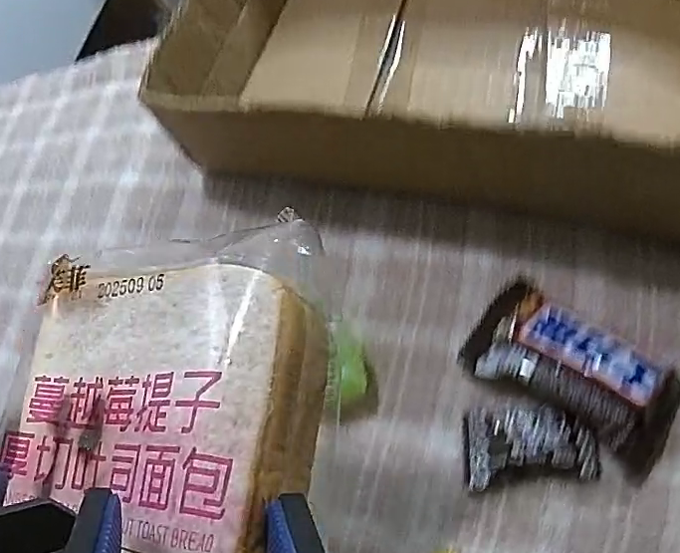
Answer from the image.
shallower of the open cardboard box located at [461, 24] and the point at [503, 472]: point at [503, 472]
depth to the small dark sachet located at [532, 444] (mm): 202
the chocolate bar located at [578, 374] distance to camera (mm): 198
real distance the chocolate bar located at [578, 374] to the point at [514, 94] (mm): 141
